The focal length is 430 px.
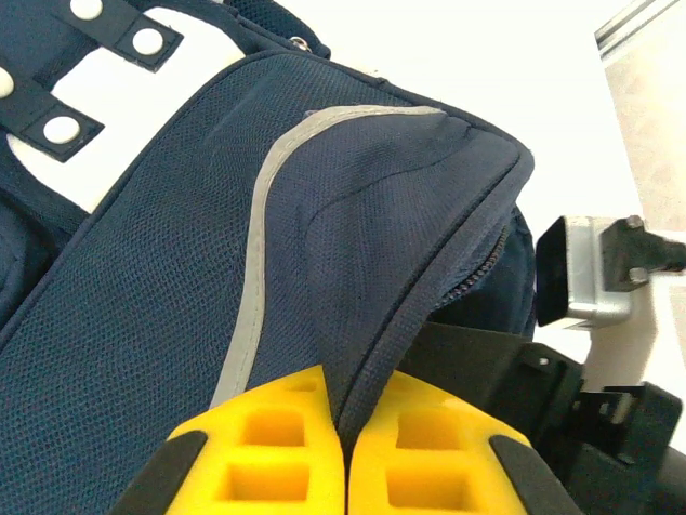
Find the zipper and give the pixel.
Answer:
[485,267]

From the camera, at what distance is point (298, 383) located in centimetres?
8.1

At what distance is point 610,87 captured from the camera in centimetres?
60.6

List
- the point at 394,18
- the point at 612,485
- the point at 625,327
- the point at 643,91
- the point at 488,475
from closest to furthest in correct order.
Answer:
the point at 488,475 < the point at 612,485 < the point at 625,327 < the point at 394,18 < the point at 643,91

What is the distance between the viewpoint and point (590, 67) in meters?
0.547

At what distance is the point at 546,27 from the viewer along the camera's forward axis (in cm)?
53.2

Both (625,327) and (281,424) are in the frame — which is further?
(625,327)

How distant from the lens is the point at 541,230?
1.418ft

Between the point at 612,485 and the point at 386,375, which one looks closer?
the point at 386,375

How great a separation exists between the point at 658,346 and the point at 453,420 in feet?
0.359

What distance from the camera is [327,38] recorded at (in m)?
0.390

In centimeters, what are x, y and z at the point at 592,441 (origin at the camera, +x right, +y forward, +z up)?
(6.9, 11.7, -5.1)

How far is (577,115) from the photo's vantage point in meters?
0.509

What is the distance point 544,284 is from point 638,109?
0.558 metres

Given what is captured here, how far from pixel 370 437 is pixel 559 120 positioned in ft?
1.744

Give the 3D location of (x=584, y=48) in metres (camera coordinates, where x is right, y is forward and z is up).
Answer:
(0.321, 0.554, 0.278)

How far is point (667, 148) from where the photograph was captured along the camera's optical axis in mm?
537

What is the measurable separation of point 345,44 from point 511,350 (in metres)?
0.354
